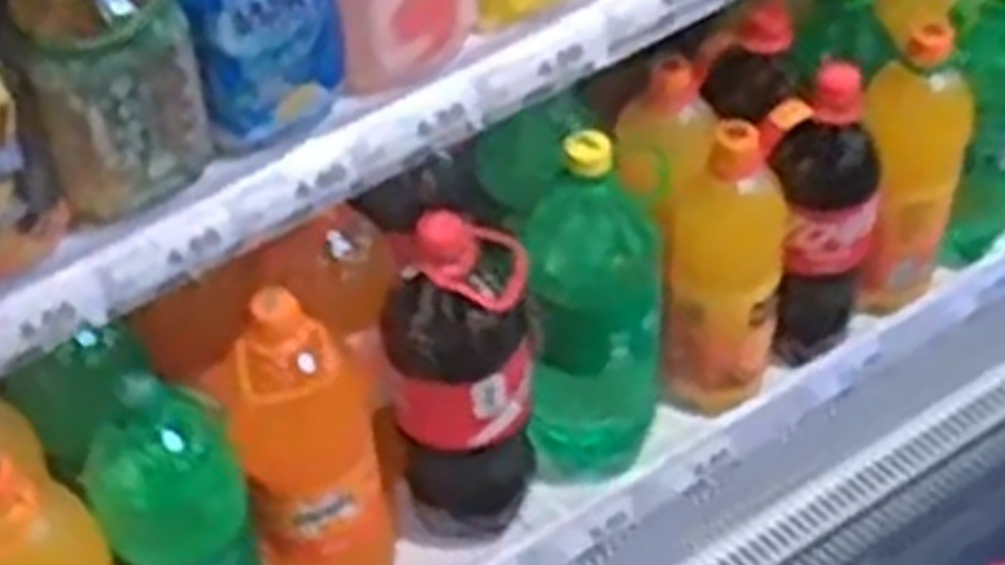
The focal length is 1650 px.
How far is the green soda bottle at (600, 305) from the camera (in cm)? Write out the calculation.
Edge pixels: (586, 127), (600, 480)
Real size ≈ 26.6 cm
Size in the image = √((600 − 586)² + (480 − 127)²) = 353 px
Depth = focal length × real size / size in the image = 1650 × 26.6 / 353 = 124.3 cm
